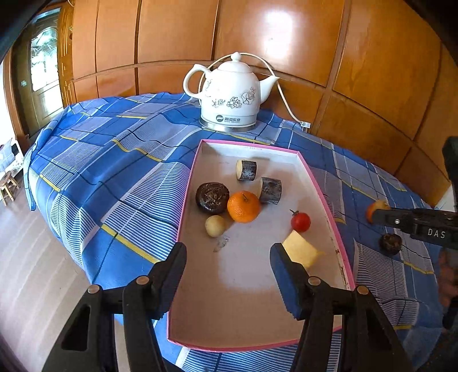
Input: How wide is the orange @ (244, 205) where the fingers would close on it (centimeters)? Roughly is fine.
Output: 4
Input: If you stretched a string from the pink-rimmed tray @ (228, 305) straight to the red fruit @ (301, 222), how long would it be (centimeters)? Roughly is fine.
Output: 13
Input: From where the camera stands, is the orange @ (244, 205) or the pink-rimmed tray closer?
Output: pink-rimmed tray
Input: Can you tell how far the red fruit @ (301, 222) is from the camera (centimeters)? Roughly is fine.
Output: 20
